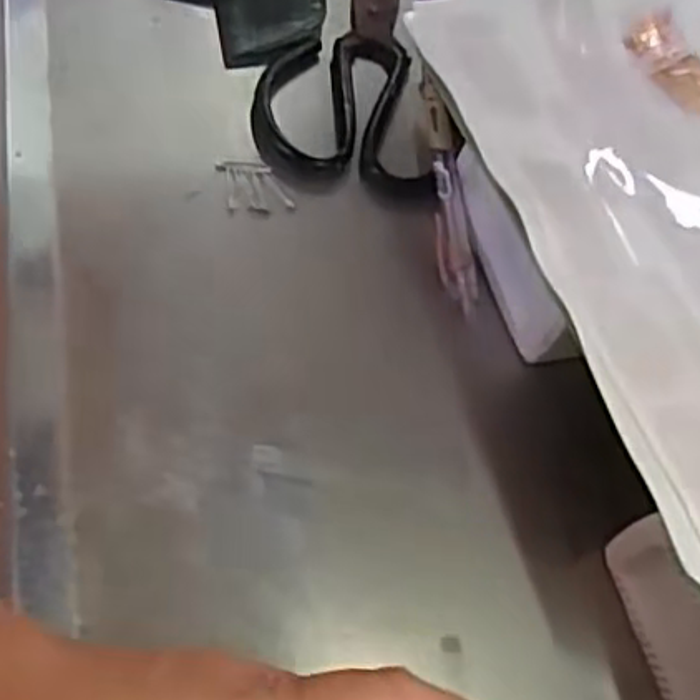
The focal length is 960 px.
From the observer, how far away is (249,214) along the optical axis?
43.6 cm

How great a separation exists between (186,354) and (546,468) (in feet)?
0.53

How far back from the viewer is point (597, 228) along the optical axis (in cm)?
40.3

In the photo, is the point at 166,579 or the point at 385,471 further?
the point at 385,471

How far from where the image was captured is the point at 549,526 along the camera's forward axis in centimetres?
42.2

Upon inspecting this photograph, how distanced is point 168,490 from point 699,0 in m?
0.35

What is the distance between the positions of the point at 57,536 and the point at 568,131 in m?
0.28

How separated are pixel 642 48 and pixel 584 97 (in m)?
0.05

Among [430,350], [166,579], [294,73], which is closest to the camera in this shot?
[166,579]

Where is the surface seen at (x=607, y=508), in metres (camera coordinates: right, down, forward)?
(0.104, 0.064, 0.417)

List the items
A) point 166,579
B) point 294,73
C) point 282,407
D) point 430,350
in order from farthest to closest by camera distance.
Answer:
point 294,73 → point 430,350 → point 282,407 → point 166,579

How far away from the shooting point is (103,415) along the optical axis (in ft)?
1.22

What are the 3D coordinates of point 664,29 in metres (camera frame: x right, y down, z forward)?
(0.151, -0.156, 0.471)

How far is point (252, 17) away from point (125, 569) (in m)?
0.29

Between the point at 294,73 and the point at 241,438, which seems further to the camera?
the point at 294,73

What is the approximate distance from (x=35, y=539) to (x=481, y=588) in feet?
0.55

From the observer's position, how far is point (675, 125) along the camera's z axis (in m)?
0.45

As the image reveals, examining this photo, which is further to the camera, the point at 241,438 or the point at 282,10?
the point at 282,10

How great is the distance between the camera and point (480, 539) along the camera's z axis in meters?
0.39

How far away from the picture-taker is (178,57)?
47.1 cm

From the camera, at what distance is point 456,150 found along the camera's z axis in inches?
18.05

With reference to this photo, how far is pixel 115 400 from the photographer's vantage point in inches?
14.73

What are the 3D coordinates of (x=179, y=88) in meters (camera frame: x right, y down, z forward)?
(-0.085, -0.130, 0.463)
